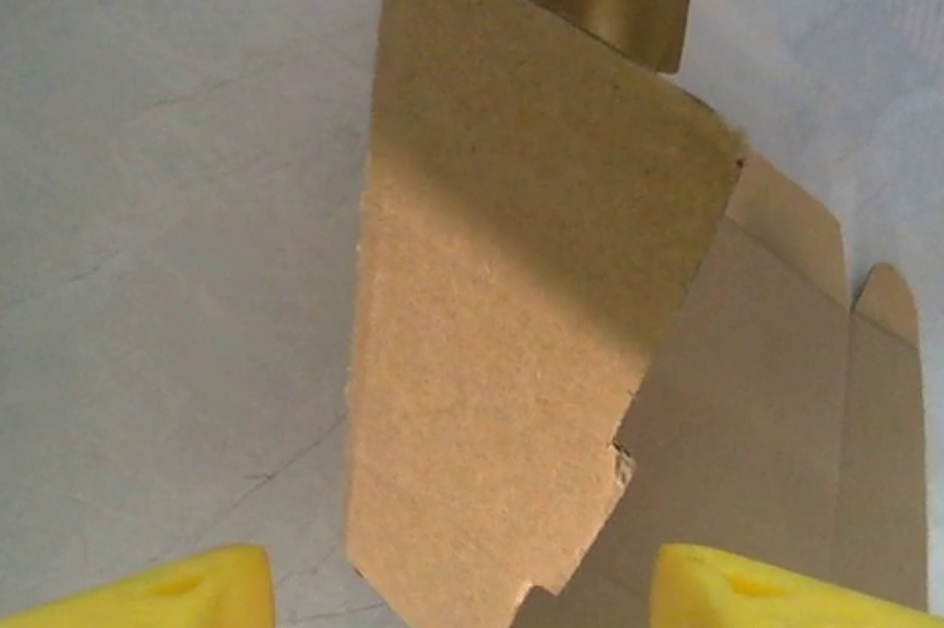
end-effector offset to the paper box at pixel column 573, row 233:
right 0.01m, then up 0.04m, then forward 0.01m
